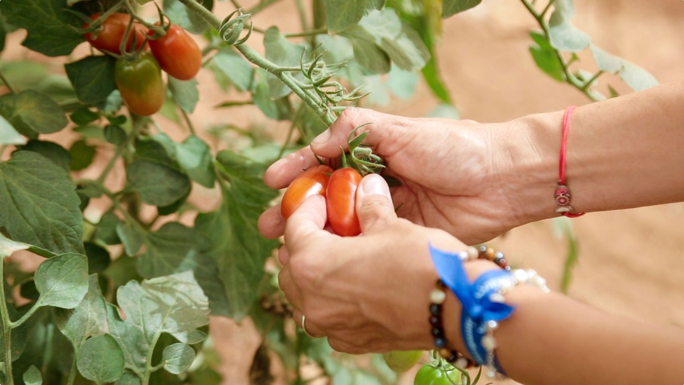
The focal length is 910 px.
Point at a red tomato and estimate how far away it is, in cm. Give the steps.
Location: (343, 201)
Endpoints: (342, 169), (343, 235)
Apparent span = √((343 - 342)² + (235 - 169)²) = 66 px
Actual span ≈ 3.7 cm
Depth = focal length × actual span / apparent span = 910 × 3.7 / 66 = 51.0 cm
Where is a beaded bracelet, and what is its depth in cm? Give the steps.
Location: (469, 326)
Endpoints: (454, 364), (503, 255)
Apparent span = √((503 - 454)² + (364 - 255)²) = 120 px
Actual span ≈ 5.7 cm
Depth = focal length × actual span / apparent span = 910 × 5.7 / 120 = 43.2 cm
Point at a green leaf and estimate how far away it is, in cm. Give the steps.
Location: (239, 231)
Endpoints: (239, 155), (239, 319)
Apparent span = 319 - 155 = 164 px
Actual span ≈ 10.9 cm
Depth = focal length × actual span / apparent span = 910 × 10.9 / 164 = 60.5 cm
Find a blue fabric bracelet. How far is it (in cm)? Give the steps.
Location: (473, 299)
Endpoints: (455, 254), (502, 372)
Apparent span = √((502 - 455)² + (372 - 254)²) = 127 px
Actual span ≈ 6.0 cm
Depth = focal length × actual span / apparent span = 910 × 6.0 / 127 = 43.0 cm
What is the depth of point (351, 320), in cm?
46.9
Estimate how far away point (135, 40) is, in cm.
52.6
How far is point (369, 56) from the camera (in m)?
0.576
